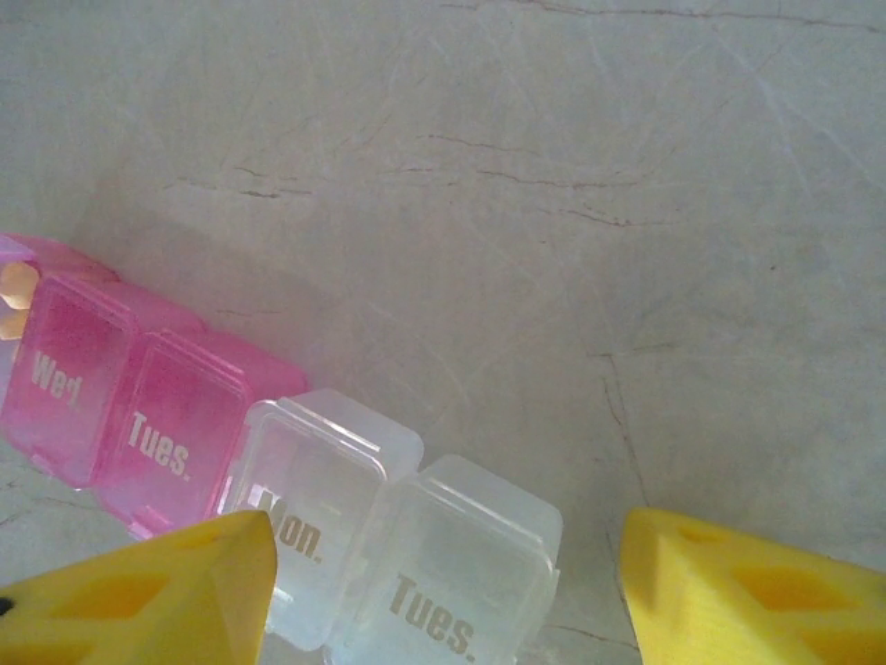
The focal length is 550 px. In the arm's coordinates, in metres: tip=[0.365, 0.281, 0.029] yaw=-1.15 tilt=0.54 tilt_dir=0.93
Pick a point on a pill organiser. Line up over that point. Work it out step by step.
Pill organiser: pixel (176, 444)
Where the gripper would land: (445, 539)
Error right in the image ≈ -0.051 m
Error up in the image ≈ 0.016 m
Image right, in the arm's axes = (cos(yaw), sin(yaw)) = (cos(-1.15), sin(-1.15)) = (0.408, -0.913)
Image up, in the arm's axes = (-sin(yaw), cos(yaw)) = (0.913, 0.408)
Move = error right × image right + error up × image up = -0.051 × (0.408, -0.913) + 0.016 × (0.913, 0.408) = (-0.006, 0.053) m
Goal = tip + move = (0.365, 0.281) + (-0.006, 0.053) = (0.359, 0.334) m
Length of the move = √((-0.006)² + 0.053²) = 0.053 m
Lined up before the move (within 0.02 m)? 0.053 ≥ 0.02, so no
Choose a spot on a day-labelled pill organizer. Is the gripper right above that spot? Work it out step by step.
Day-labelled pill organizer: pixel (319, 464)
Where the gripper would land: (445, 539)
Error right in the image ≈ -0.020 m
Error up in the image ≈ 0.013 m
Image right, in the arm's axes = (cos(yaw), sin(yaw)) = (cos(-1.15), sin(-1.15)) = (0.408, -0.913)
Image up, in the arm's axes = (-sin(yaw), cos(yaw)) = (0.913, 0.408)
Move = error right × image right + error up × image up = -0.020 × (0.408, -0.913) + 0.013 × (0.913, 0.408) = (0.004, 0.024) m
Goal = tip + move = (0.365, 0.281) + (0.004, 0.024) = (0.369, 0.305) m
Length of the move = √(0.004² + 0.024²) = 0.024 m
Lined up (within 0.02 m)? 0.024 ≥ 0.02, so no
